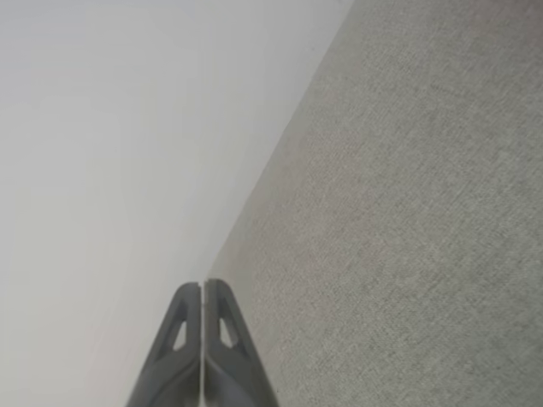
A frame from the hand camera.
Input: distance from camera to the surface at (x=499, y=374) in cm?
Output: ~17.0cm
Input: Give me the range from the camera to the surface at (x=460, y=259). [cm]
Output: ~19.8cm
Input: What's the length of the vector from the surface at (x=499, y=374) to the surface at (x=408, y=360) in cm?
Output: ~4.1cm
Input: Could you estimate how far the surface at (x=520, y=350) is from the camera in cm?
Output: ~16.6cm
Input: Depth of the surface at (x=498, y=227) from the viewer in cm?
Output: ~18.8cm
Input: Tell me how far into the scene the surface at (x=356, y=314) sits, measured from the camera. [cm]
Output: ~24.1cm
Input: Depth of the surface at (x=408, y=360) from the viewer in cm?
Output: ~20.4cm
